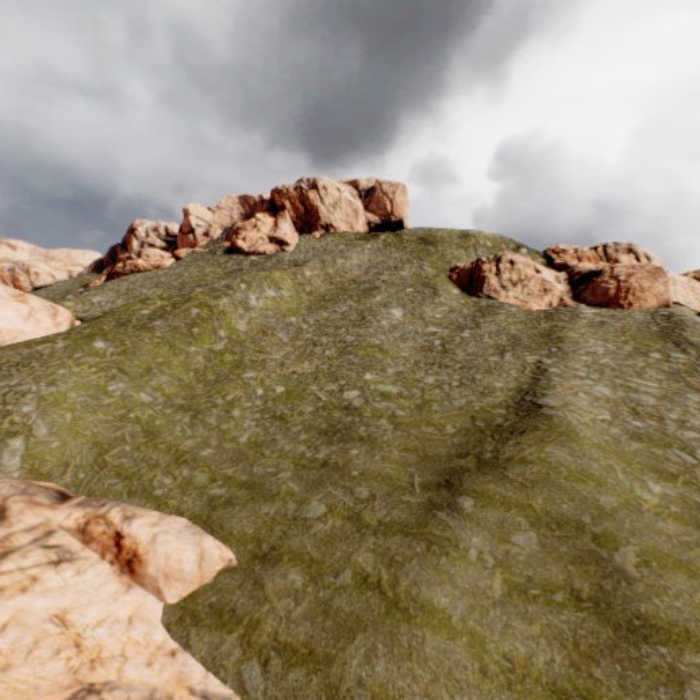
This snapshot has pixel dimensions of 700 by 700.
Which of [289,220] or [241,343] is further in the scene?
[289,220]

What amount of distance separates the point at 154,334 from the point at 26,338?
38.4 feet

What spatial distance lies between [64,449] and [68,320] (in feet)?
78.0

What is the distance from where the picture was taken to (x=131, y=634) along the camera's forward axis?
12.4 metres

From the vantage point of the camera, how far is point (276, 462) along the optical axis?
23.7m

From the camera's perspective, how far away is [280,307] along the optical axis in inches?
1862

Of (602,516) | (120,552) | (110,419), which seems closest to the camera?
(120,552)

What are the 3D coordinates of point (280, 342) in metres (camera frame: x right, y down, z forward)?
(-6.60, -0.64, 40.75)

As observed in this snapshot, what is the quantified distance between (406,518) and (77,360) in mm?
26107

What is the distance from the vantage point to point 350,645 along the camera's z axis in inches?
478

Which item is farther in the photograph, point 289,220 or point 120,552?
point 289,220

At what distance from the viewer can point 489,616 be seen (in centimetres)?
1323

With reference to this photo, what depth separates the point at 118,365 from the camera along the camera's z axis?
103 ft

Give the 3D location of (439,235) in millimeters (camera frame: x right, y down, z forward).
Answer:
(16029, -20305, 79163)

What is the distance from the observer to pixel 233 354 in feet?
122

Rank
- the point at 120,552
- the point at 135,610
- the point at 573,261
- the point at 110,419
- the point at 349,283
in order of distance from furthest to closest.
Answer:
1. the point at 573,261
2. the point at 349,283
3. the point at 110,419
4. the point at 120,552
5. the point at 135,610

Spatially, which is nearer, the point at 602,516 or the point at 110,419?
the point at 602,516

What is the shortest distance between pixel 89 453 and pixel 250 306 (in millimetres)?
24444

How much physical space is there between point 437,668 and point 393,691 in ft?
4.67

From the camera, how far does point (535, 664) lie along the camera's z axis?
11.9 meters

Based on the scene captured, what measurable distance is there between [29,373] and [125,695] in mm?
25085

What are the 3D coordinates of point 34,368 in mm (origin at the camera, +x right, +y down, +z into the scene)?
(-21482, 1269, 28853)

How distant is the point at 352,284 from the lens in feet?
188
